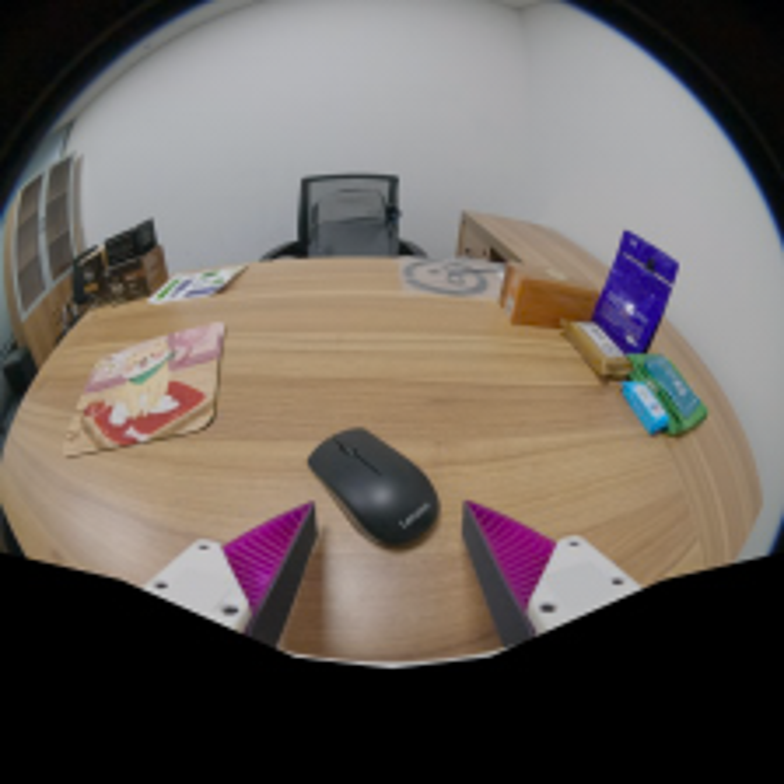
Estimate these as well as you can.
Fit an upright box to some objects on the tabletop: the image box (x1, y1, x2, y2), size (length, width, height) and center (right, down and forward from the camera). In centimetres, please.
1. black computer mouse: [308, 427, 441, 546], [9.9, 5.4, 3.4], [-1.4, 6.8, 21.2] cm

